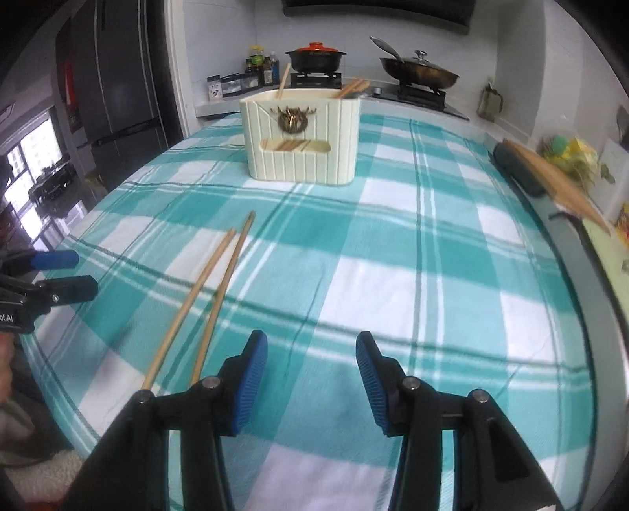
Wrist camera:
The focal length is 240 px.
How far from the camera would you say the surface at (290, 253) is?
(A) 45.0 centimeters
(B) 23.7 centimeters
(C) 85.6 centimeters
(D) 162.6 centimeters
(B)
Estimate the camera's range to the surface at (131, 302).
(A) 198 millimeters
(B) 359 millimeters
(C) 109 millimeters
(A)
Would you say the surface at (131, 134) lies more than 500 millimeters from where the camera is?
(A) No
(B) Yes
(B)
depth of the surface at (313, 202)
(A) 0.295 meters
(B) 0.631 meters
(A)
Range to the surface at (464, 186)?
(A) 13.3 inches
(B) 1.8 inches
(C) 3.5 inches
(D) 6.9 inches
(A)
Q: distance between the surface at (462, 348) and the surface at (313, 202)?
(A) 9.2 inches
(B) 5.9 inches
(A)
